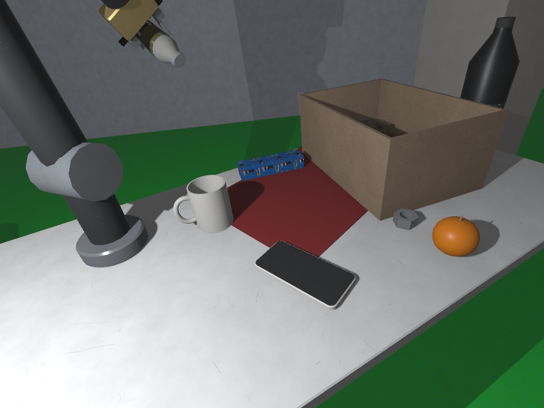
Comparing the mug at 207,205 with the phone at 307,274, the nearer to the camera is the phone.
A straight line from the nut at 404,222 to the phone at 307,274 would be 0.220 m long.
The camera is separated from the bottle at 160,45 by 0.601 m.
The nut at 404,222 has a depth from the camera of 0.546 m.
Between the spot at pixel 264,321 and the spot at pixel 372,247, the one lying at greater depth is the spot at pixel 372,247.
Seen from the camera, of the spot at pixel 383,183 and the spot at pixel 1,99 the further one is the spot at pixel 383,183.
